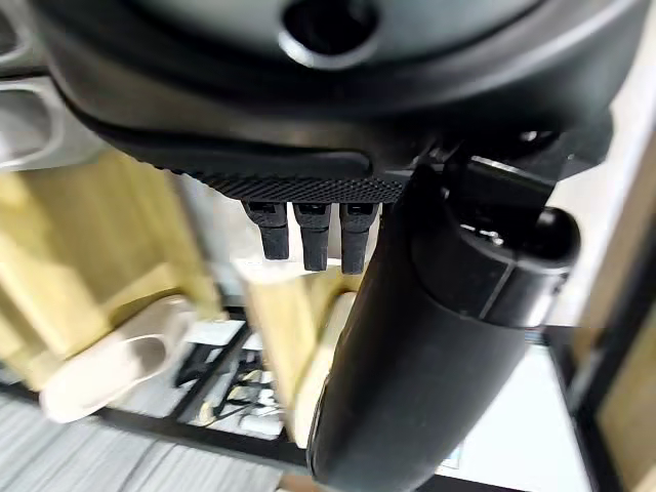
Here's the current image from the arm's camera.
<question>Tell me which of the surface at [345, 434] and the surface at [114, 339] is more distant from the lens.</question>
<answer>I'd go with the surface at [114, 339].</answer>
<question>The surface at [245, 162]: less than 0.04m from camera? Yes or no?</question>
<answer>no</answer>
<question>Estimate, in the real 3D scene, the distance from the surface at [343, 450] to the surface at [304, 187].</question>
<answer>They're about 0.066m apart.</answer>
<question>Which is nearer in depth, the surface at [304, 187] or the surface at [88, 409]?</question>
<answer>Looks like the surface at [304, 187].</answer>
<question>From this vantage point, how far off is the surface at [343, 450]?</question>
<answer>I'd say 0.072m.</answer>
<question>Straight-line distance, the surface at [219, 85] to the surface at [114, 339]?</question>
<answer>Straight line: 0.554m.</answer>
